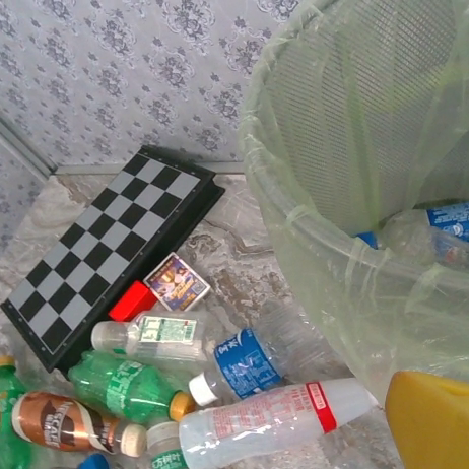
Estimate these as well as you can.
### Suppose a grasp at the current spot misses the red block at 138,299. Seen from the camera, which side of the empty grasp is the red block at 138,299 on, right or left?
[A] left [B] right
A

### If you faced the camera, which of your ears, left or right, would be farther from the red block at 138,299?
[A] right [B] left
B

